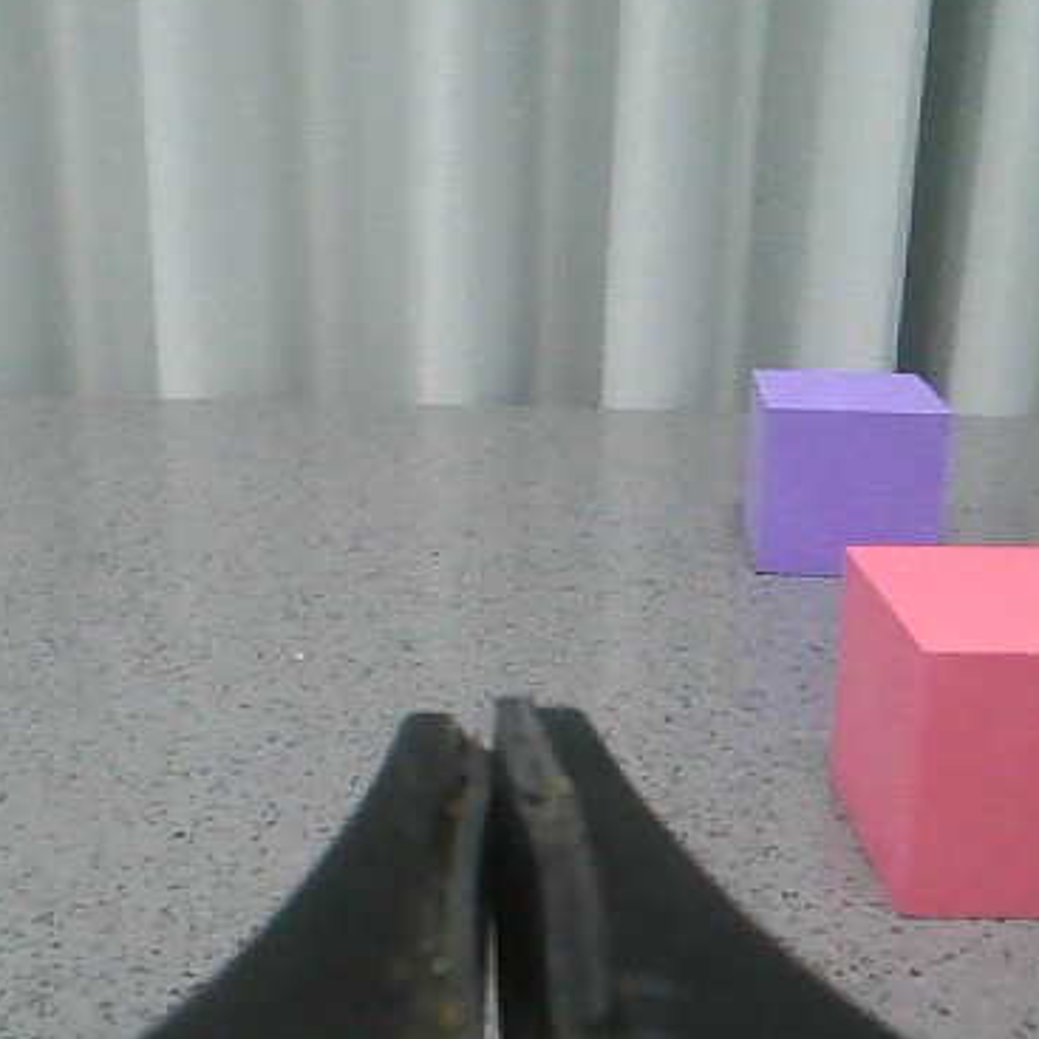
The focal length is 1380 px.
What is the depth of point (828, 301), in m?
0.703
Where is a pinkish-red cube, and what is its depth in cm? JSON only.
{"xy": [1029, 697], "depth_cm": 27.6}
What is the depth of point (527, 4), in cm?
67.6
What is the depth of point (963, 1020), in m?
0.260
